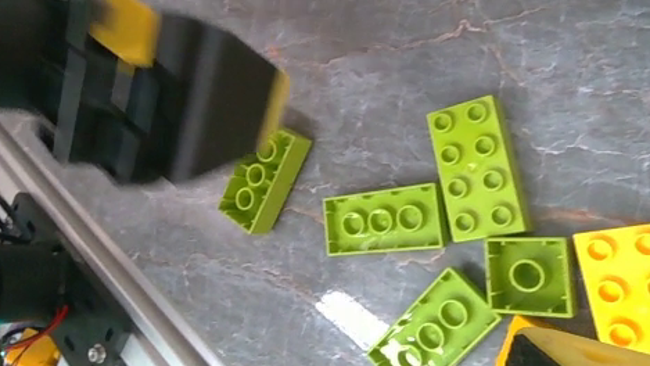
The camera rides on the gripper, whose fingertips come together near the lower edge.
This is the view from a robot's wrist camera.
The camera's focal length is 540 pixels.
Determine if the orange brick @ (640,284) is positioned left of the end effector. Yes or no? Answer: no
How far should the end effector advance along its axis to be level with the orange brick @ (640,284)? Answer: about 92mm
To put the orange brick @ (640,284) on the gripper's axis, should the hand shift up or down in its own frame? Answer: down
